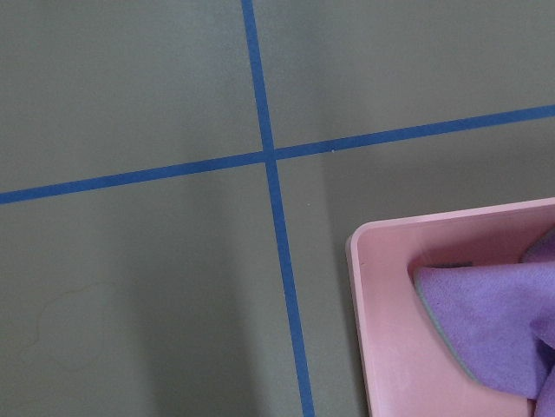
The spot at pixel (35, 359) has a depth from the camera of 358mm.
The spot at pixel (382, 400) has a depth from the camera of 344mm.
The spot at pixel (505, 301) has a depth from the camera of 316mm.
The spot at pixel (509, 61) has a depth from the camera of 357mm.
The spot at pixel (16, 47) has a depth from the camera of 373mm.
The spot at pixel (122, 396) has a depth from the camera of 354mm.
